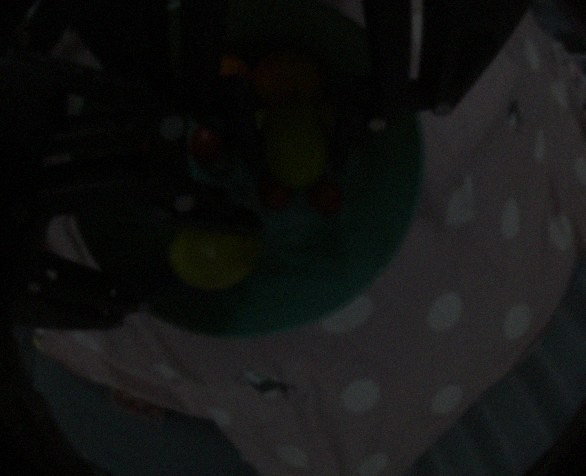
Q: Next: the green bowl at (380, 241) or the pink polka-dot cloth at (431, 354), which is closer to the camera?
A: green bowl
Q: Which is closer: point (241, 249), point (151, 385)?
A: point (241, 249)
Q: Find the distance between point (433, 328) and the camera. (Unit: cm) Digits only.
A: 29.4
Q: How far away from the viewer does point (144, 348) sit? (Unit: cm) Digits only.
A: 24.2
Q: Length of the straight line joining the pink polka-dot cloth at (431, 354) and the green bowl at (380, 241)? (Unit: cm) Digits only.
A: 31.3
